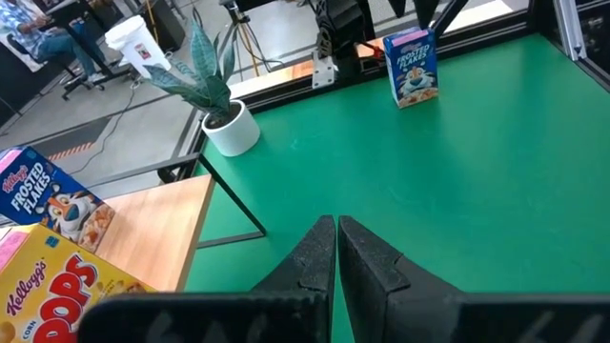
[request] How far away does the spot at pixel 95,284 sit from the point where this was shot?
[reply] ~22.8 cm.
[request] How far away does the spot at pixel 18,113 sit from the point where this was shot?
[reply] ~446.4 cm.
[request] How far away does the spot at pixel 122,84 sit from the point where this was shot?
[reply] ~395.1 cm.
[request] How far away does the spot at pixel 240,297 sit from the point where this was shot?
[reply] ~3.5 cm.
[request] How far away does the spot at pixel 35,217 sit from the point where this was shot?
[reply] ~30.6 cm.
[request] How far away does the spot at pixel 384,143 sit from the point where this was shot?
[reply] ~52.2 cm.
